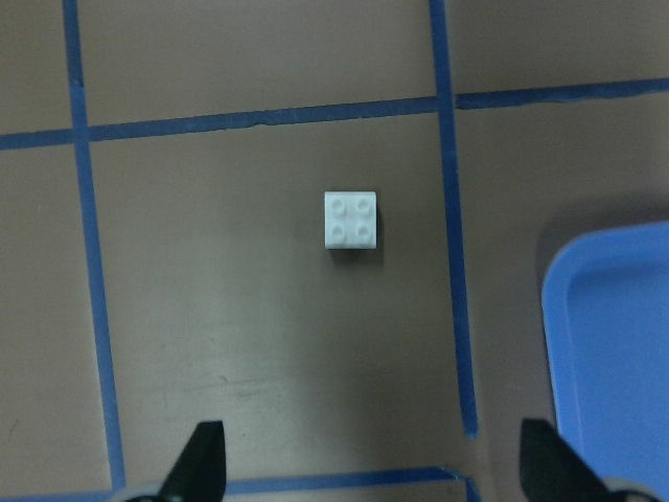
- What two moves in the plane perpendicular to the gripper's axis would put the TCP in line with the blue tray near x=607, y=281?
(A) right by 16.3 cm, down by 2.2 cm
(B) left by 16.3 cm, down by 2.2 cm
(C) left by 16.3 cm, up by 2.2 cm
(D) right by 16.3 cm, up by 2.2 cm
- D
